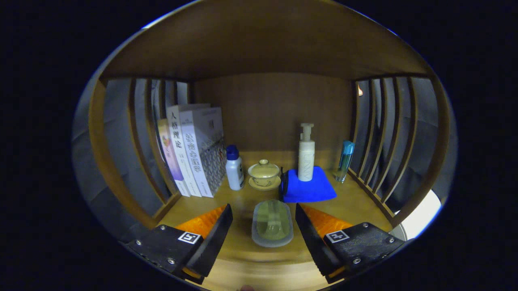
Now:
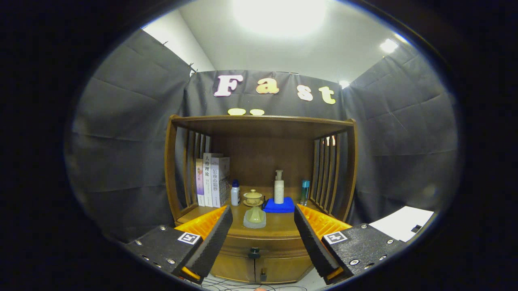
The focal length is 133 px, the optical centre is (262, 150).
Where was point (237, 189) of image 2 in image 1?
[236, 163]
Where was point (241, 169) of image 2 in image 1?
[241, 126]
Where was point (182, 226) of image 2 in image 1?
on the gripper
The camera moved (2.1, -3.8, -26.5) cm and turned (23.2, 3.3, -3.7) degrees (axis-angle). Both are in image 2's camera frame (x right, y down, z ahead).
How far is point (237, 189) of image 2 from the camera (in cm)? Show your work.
Same point in image 1: (236, 163)
Lens distortion: too large to triangulate
Depth ≈ 53.7 cm
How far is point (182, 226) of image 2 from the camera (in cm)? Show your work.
Same point in image 1: it moves with the camera, so can't triangulate
Depth ≈ 8.0 cm
